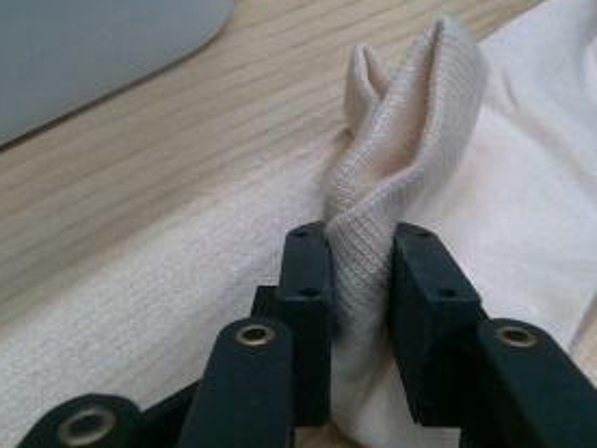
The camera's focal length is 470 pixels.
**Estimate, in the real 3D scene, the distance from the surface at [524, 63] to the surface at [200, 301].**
They're about 4.8 inches apart.

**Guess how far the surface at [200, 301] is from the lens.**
4.3 inches, roughly.

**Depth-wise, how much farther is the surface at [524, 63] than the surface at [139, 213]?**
It's 1.0 inches deeper.

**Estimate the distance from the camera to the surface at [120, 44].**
Maybe 4.9 inches.

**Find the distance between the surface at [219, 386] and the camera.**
2.4 inches from the camera.

